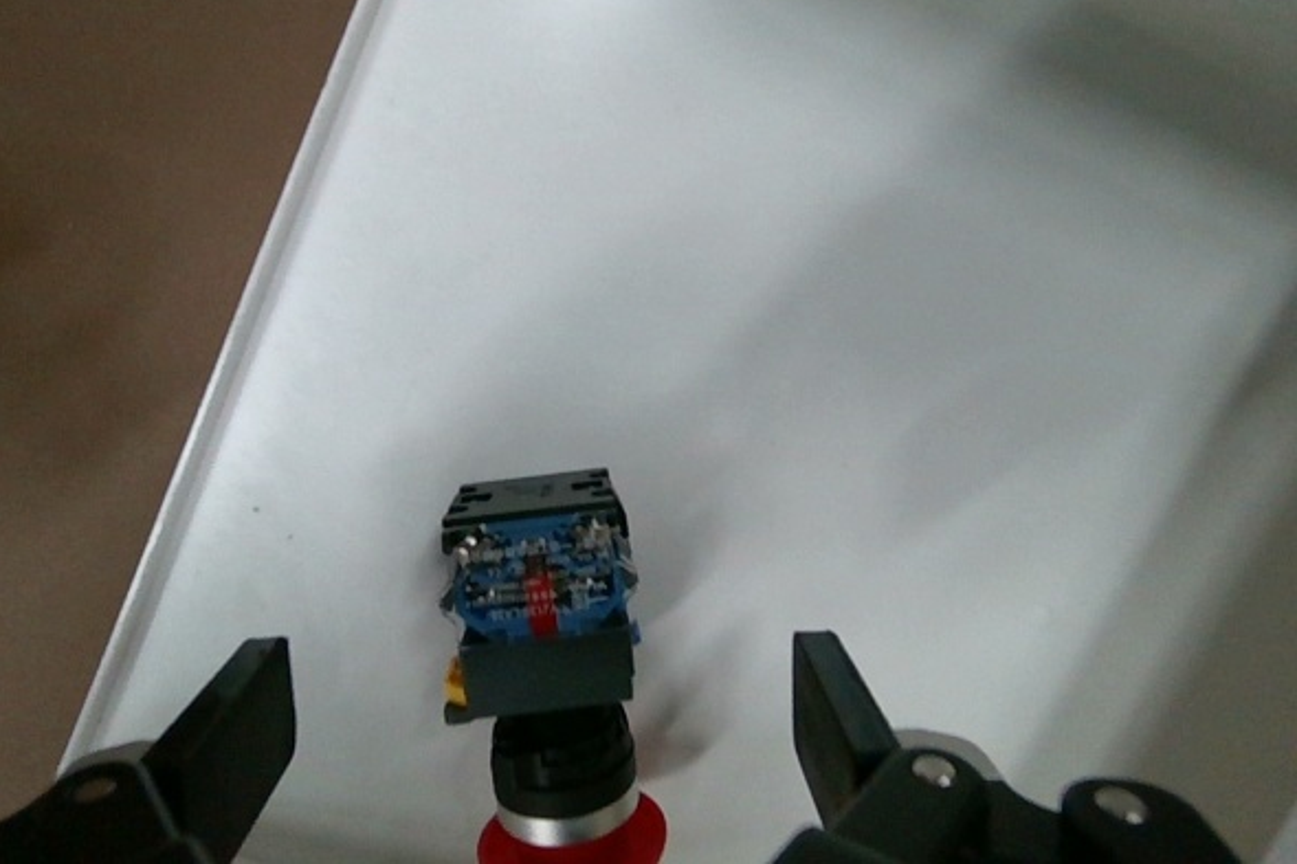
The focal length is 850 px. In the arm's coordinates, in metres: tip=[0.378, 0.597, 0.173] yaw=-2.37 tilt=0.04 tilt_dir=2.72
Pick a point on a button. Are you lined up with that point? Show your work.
Button: at (539, 647)
Where the gripper would land: (542, 647)
Gap right in the picture ≈ 0.000 m
Gap up in the picture ≈ 0.000 m
Picture right, in the arm's axes = (cos(yaw), sin(yaw)) = (cos(-2.37), sin(-2.37)) = (-0.717, -0.697)
Picture up, in the arm's axes = (-sin(yaw), cos(yaw)) = (0.697, -0.717)
Move = gap right × picture right + gap up × picture up = 0.000 × (-0.717, -0.697) + 0.000 × (0.697, -0.717) = (0.000, 0.000) m
Target = tip + move = (0.378, 0.597) + (0.000, 0.000) = (0.378, 0.597) m
Length of the move = √(0.000² + 0.000²) = 0.000 m
Lined up (within 0.02 m)? 0.000 < 0.02, so yes
